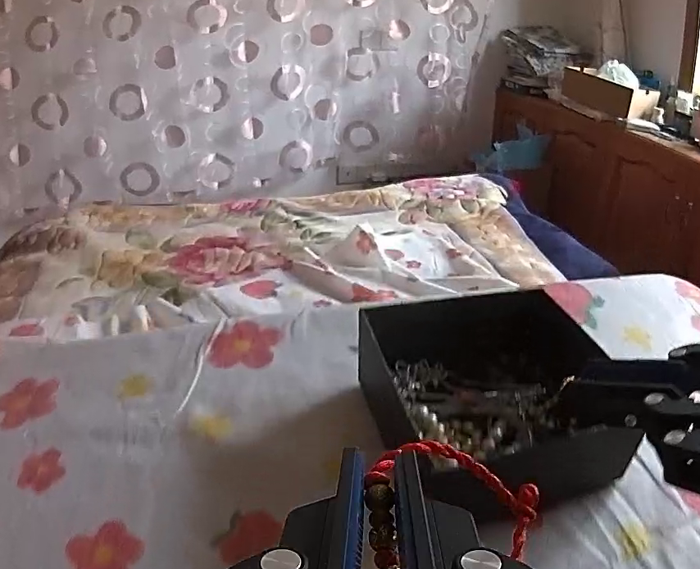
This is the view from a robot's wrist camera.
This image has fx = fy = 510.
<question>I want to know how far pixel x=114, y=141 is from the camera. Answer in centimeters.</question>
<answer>177.8 cm</answer>
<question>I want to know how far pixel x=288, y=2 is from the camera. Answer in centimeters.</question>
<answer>172.8 cm</answer>
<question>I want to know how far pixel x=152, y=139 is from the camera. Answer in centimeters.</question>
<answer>182.5 cm</answer>
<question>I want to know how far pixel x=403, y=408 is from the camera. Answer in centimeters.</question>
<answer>22.2 cm</answer>
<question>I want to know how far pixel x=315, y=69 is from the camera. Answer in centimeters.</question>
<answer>189.4 cm</answer>
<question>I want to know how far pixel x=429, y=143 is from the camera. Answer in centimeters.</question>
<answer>212.9 cm</answer>
